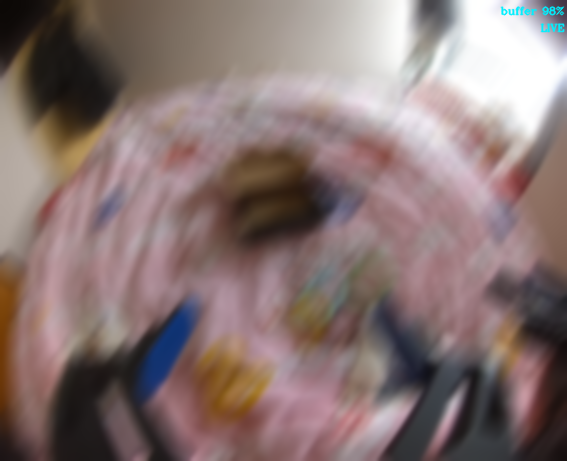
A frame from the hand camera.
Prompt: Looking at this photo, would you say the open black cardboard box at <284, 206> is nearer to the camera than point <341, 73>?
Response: yes

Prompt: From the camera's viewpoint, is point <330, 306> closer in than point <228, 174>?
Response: yes

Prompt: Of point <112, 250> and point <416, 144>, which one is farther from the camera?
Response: point <416, 144>

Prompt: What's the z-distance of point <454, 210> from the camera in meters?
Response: about 0.394 meters

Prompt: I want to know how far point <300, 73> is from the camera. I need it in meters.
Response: about 1.379 meters

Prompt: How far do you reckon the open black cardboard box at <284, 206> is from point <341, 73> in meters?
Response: about 1.712 meters

